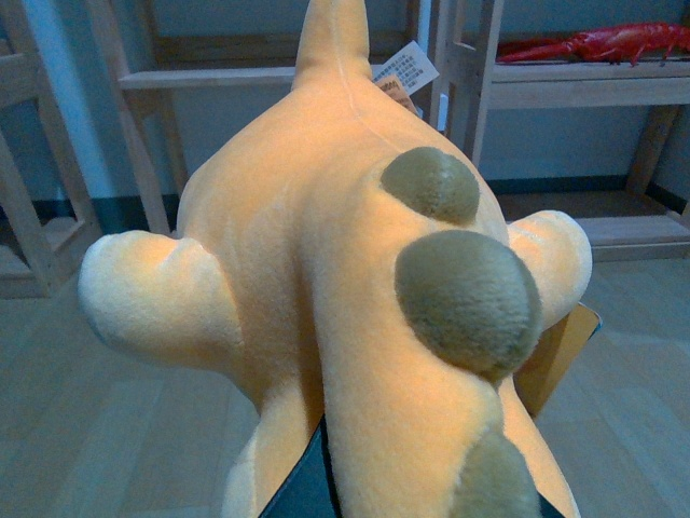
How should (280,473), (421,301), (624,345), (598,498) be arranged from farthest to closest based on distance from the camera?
(624,345) > (598,498) > (280,473) > (421,301)

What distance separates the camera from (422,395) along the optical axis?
59 mm

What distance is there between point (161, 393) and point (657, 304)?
3.684 ft

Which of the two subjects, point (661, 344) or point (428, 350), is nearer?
point (428, 350)

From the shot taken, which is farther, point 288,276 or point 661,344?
point 661,344

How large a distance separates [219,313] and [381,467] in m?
0.071

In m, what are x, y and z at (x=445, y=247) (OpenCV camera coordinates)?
(0.015, -0.002, 0.062)

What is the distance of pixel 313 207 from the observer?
0.097 meters

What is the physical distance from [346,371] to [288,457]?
49mm

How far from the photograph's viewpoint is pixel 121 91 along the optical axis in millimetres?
958

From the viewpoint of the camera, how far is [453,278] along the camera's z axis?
60mm

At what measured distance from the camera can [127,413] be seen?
2.508 ft

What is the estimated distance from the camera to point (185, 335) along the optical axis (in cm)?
11.9

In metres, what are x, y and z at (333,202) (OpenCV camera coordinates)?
(-0.002, -0.012, 0.087)

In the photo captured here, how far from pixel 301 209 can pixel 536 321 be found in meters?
0.061

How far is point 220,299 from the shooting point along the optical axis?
0.118 metres

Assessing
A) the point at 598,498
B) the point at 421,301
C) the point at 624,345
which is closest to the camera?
the point at 421,301

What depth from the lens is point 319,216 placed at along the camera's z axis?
9.0cm

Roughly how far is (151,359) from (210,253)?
3.7 cm

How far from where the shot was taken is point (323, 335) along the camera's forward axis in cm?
7.3

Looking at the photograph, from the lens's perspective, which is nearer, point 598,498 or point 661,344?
point 598,498

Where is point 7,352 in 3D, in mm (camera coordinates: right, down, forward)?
(-718, 187, 902)
